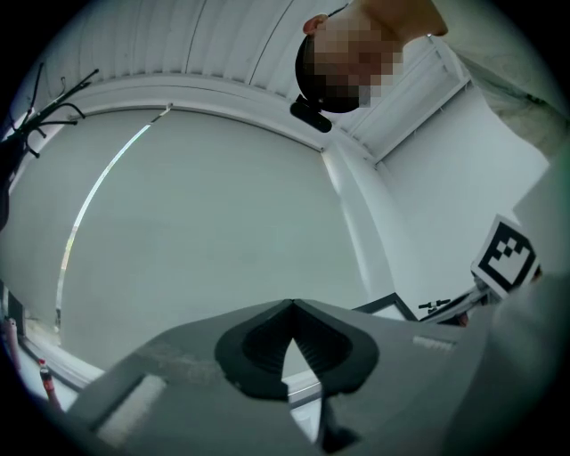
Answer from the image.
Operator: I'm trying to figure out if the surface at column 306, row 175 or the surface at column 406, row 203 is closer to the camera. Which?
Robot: the surface at column 306, row 175
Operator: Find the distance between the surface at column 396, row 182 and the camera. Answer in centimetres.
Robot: 150.1 cm
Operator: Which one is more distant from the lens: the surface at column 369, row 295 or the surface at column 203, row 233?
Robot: the surface at column 369, row 295
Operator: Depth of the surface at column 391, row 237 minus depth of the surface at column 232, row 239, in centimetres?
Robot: 32.9 cm
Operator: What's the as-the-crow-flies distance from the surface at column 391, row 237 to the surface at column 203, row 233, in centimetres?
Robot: 126.4 cm
